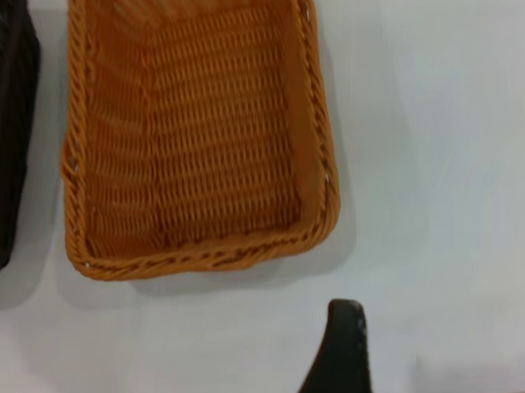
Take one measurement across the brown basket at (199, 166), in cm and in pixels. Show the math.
Physical size ≈ 19.4 cm
Opposite edges: (69, 120), (325, 105)
Size in the image = √((325 − 69)² + (120 − 105)²) = 256 px
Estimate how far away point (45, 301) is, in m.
0.47
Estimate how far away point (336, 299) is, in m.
0.12
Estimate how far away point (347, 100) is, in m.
0.49
